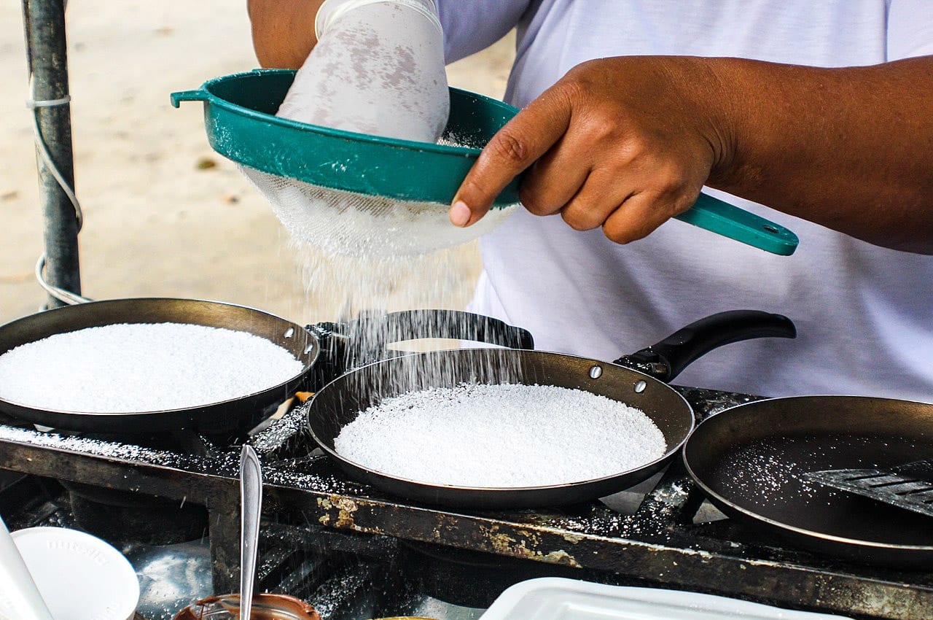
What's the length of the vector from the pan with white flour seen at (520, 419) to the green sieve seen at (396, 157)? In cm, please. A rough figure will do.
approximately 23 cm
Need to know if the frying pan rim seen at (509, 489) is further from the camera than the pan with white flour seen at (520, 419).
no
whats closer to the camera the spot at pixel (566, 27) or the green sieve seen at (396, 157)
the green sieve seen at (396, 157)
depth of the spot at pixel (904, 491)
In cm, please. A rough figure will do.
approximately 76 cm
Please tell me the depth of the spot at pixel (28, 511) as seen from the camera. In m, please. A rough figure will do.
approximately 0.93 m
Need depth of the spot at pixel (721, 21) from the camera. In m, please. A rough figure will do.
approximately 0.99 m
